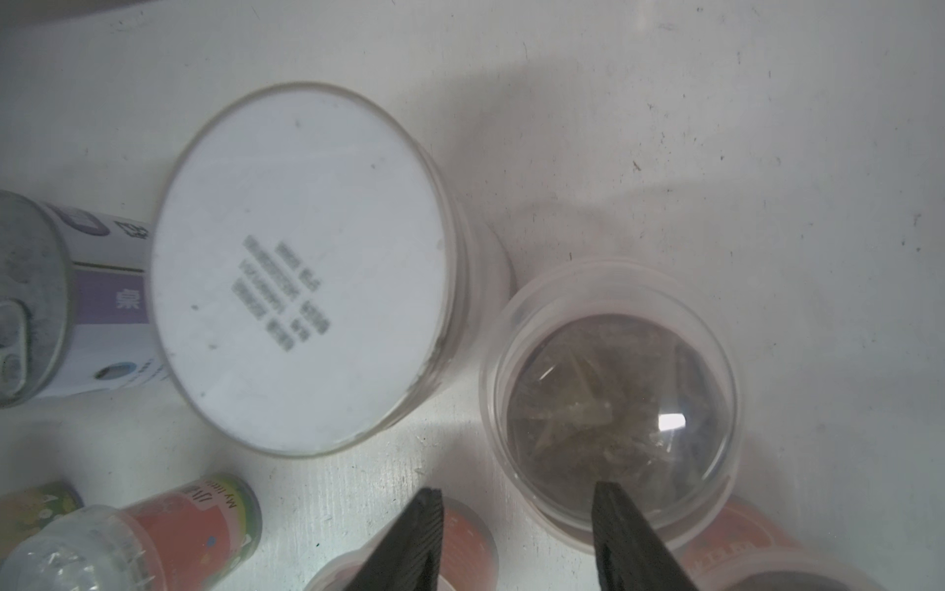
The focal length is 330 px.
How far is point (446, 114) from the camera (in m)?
0.17
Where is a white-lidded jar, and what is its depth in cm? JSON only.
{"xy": [332, 279], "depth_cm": 7.5}
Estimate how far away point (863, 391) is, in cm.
14.2
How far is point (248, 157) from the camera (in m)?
0.08
